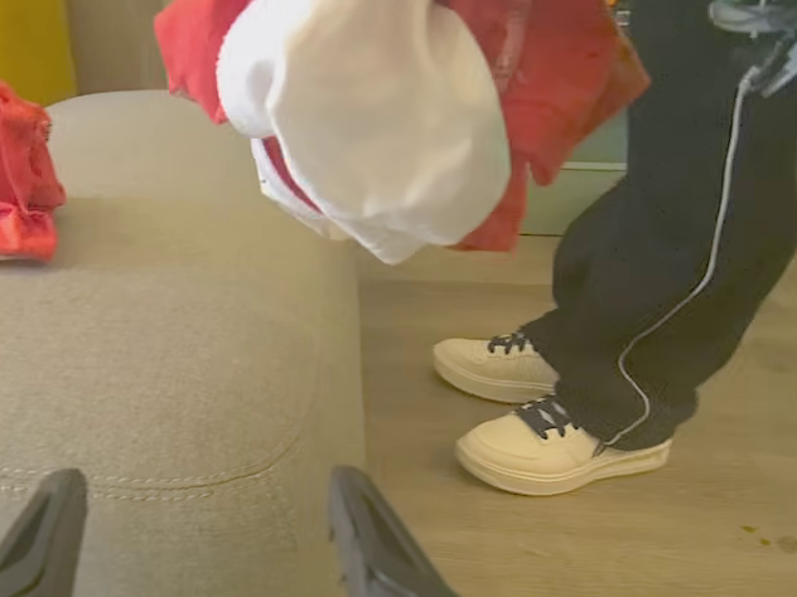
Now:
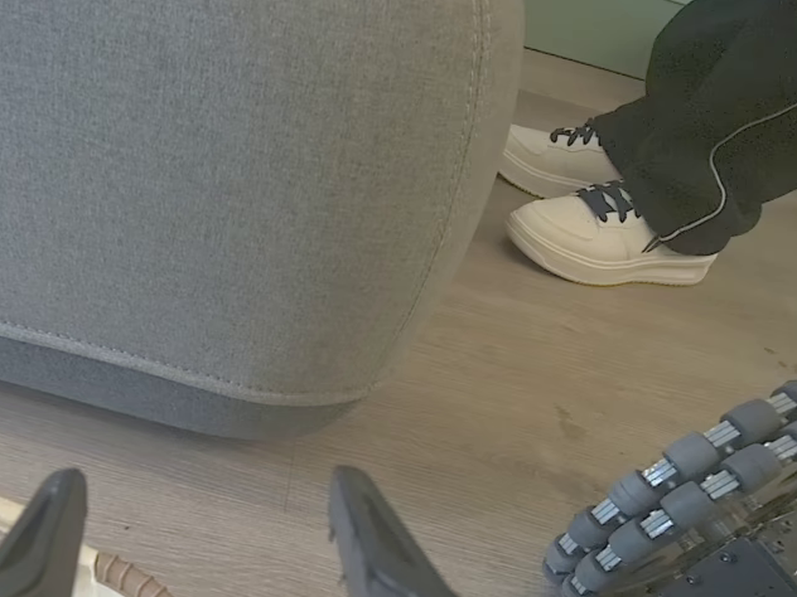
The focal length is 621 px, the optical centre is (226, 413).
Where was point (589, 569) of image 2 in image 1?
out of view
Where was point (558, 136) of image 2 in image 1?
[495, 346]
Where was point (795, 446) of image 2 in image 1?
out of view
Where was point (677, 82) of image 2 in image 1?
[578, 305]
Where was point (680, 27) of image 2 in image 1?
[569, 255]
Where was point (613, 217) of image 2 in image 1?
[553, 433]
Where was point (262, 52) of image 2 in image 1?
[111, 585]
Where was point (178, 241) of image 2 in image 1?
out of view
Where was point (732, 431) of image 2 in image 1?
out of view
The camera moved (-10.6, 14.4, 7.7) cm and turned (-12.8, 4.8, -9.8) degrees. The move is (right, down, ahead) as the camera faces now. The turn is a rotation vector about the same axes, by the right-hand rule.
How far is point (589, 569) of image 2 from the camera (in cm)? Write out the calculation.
In image 1: out of view, so can't triangulate
Depth ~ 35.2 cm
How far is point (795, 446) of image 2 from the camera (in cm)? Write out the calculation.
In image 1: out of view, so can't triangulate
Depth ~ 29.4 cm
